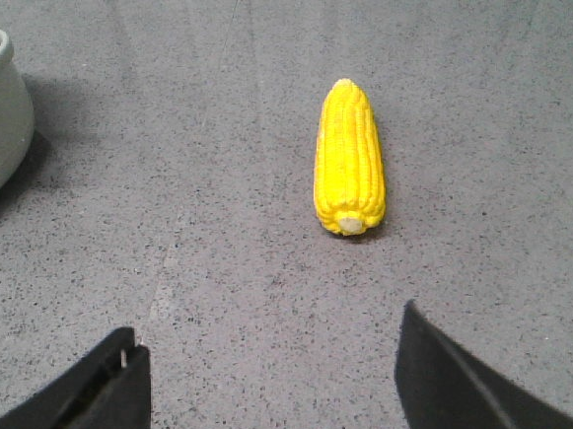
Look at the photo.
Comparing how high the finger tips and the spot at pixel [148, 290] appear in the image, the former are lower.
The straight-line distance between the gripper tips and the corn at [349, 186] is 0.237 metres.
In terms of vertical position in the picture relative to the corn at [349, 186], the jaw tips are further down.
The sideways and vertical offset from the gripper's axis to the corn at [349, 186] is 0.057 metres right and 0.023 metres down.
